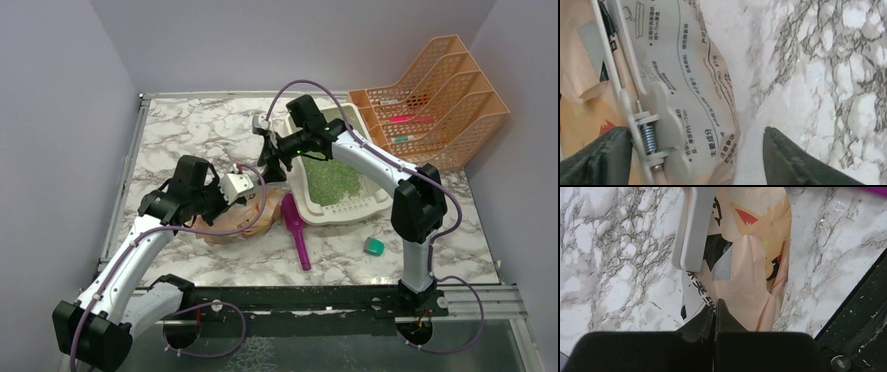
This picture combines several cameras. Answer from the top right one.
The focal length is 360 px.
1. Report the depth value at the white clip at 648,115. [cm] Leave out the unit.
17.2
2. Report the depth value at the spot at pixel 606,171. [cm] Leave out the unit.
10.9
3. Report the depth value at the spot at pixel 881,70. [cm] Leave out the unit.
31.7
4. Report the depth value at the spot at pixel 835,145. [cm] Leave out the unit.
30.7
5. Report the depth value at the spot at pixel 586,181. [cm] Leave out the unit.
9.3
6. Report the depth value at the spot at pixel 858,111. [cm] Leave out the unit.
31.1
